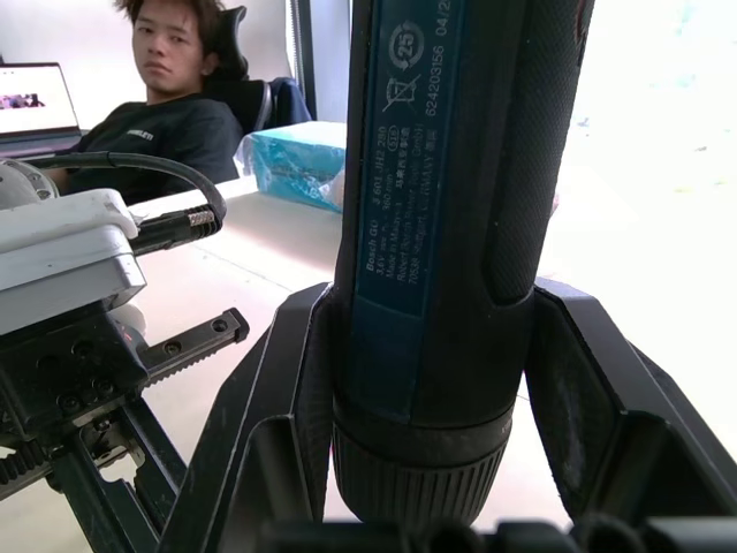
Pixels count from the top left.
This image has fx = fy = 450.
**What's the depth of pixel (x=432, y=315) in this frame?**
It's 2.8 inches away.

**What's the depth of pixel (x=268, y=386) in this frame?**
It's 2.5 inches away.

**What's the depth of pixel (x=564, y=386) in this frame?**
It's 2.7 inches away.

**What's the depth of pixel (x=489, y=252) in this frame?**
It's 2.6 inches away.

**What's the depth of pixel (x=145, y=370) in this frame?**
It's 6.1 inches away.

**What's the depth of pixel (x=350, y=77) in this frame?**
It's 2.7 inches away.

